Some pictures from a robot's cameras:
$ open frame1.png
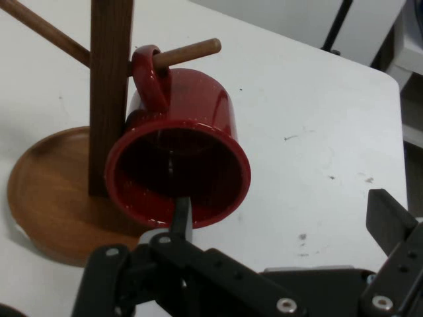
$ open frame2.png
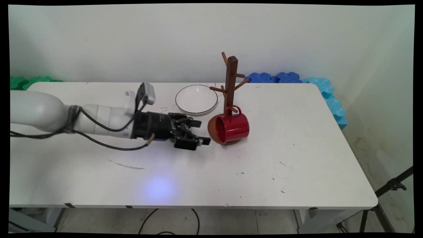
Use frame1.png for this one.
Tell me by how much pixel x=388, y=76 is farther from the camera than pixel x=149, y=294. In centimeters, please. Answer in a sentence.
Pixel x=388, y=76 is 53.2 cm farther back.

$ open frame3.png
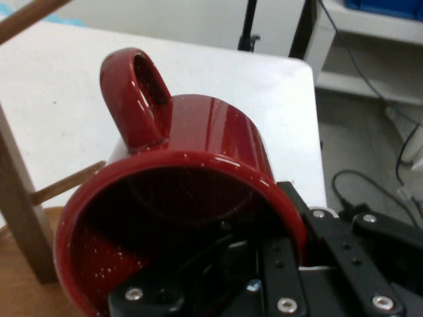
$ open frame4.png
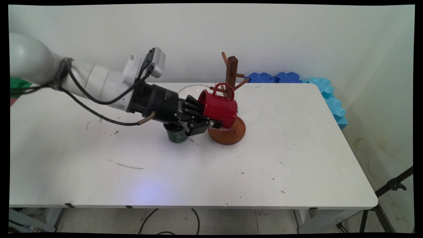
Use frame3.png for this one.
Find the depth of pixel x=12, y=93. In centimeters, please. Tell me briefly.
Around 56.9 cm.

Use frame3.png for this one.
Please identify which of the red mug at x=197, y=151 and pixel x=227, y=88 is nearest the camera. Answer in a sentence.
The red mug at x=197, y=151 is the nearer one.

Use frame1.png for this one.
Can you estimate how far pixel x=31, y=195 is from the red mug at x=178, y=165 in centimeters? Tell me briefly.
Best guess: 12.0 cm.

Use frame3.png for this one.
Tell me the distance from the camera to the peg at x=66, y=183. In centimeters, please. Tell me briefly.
29.5 cm from the camera.

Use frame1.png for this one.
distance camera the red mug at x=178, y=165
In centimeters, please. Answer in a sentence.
I'd say 35.1 cm.

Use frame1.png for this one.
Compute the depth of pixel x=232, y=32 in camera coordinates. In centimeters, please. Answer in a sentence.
I'd say 65.0 cm.

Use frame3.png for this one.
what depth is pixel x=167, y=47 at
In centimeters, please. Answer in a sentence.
It's roughly 68.6 cm from the lens.

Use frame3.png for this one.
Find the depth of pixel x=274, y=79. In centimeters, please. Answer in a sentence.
It's about 66.3 cm away.

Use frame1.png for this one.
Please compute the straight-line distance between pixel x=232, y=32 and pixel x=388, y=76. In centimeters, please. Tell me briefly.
About 26.6 cm apart.

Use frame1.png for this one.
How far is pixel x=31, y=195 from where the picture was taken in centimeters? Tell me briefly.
Close to 32.3 cm.

